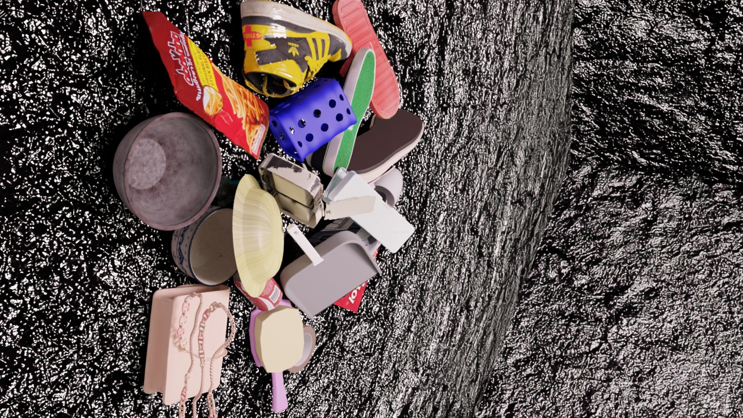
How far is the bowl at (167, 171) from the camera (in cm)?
66.4
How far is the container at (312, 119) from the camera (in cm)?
84.9
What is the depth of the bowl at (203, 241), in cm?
76.4
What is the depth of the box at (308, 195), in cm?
85.4
